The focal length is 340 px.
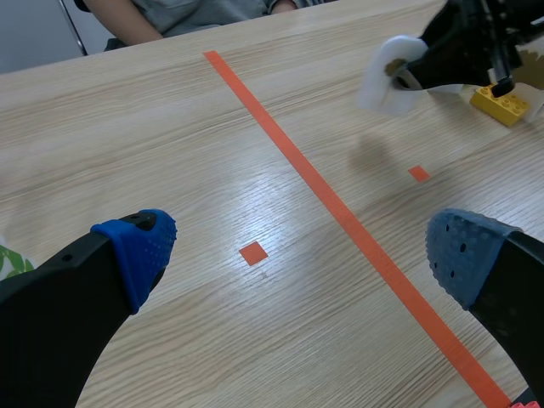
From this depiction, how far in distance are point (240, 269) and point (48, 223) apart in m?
0.188

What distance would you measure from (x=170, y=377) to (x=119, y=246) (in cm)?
20.4

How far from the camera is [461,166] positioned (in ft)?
1.282

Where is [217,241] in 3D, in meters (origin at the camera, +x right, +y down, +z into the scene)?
(-0.054, 0.029, 0.313)

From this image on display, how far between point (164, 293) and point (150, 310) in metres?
0.017

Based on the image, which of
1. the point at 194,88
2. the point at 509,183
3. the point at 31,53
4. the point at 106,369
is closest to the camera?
the point at 106,369

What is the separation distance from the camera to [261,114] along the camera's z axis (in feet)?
1.364

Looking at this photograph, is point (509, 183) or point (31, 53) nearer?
point (509, 183)

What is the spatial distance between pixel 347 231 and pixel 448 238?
9.01 inches

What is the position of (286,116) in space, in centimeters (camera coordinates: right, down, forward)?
(1.4, -11.8, 41.7)

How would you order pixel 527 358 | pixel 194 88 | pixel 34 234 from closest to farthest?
1. pixel 527 358
2. pixel 34 234
3. pixel 194 88

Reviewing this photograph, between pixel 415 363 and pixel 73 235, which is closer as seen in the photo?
pixel 415 363

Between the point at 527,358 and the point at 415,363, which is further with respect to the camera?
the point at 415,363

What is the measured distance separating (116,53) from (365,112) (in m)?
0.357

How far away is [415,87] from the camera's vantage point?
31.8 centimetres

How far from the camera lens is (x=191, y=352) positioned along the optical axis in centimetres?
25.8

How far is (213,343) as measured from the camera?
263 millimetres

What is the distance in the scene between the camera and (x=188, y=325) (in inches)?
10.62

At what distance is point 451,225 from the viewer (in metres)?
0.099

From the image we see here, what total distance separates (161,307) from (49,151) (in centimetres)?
22.7

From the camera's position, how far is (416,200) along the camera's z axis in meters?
0.357

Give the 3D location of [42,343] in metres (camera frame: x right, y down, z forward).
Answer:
(-0.045, 0.026, 0.064)

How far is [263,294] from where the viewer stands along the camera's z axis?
0.288 metres
